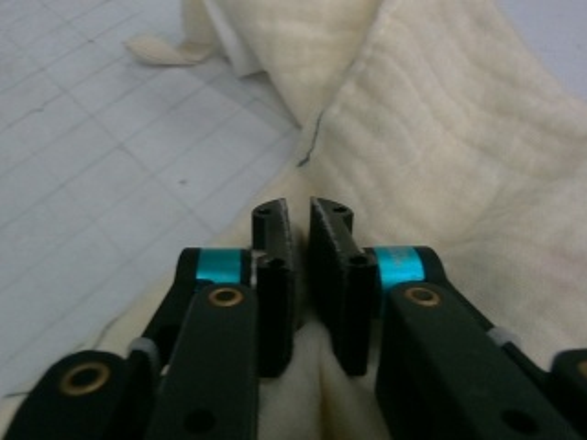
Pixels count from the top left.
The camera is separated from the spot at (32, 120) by 0.14 m.
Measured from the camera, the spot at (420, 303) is 0.07 m away.
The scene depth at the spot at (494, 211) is 0.11 m.
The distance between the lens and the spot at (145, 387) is 0.06 m.
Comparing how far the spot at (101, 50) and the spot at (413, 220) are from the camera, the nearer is the spot at (413, 220).
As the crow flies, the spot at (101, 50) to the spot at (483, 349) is 0.17 m.
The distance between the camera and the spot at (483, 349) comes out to 0.06 m.
